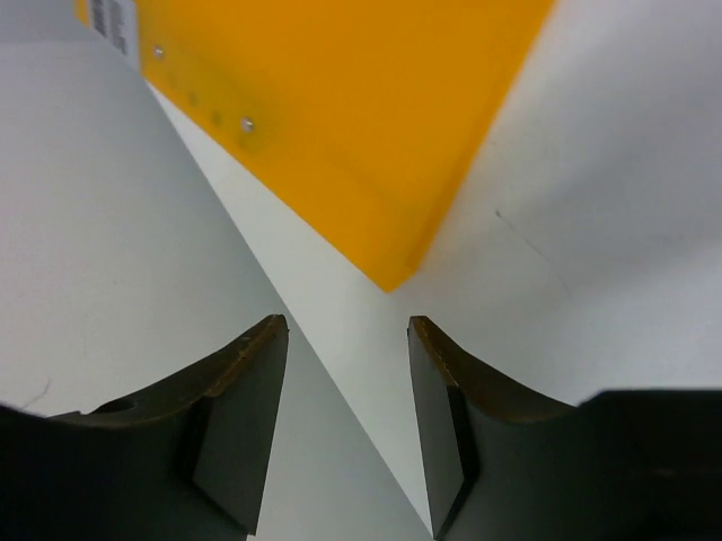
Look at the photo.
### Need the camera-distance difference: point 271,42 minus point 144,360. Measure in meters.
-0.138

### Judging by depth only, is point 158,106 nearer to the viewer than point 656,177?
No

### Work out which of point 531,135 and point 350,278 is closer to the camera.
point 531,135

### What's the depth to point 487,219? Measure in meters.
0.171

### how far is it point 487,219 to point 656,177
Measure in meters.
0.058

